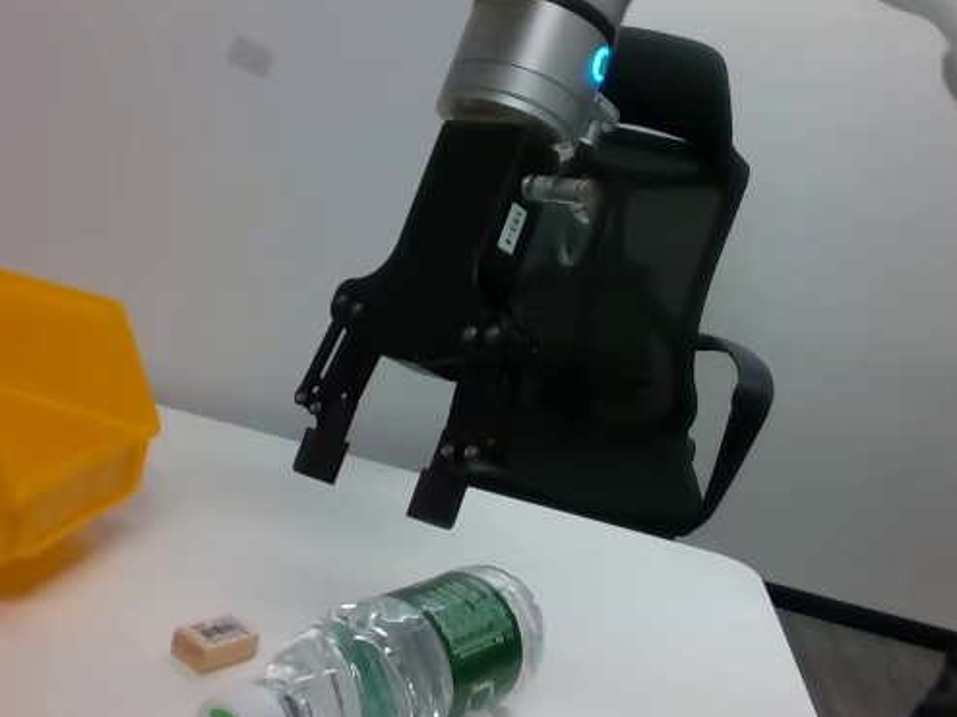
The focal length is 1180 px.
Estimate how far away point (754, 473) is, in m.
2.575
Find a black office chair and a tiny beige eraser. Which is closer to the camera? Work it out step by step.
Black office chair: pixel (632, 343), depth ≈ 221.8 cm
Tiny beige eraser: pixel (216, 642), depth ≈ 50.3 cm
Compare the depths: 50.3 < 221.8
Closer to the camera: tiny beige eraser
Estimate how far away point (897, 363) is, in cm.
248.7
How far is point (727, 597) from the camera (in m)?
0.734
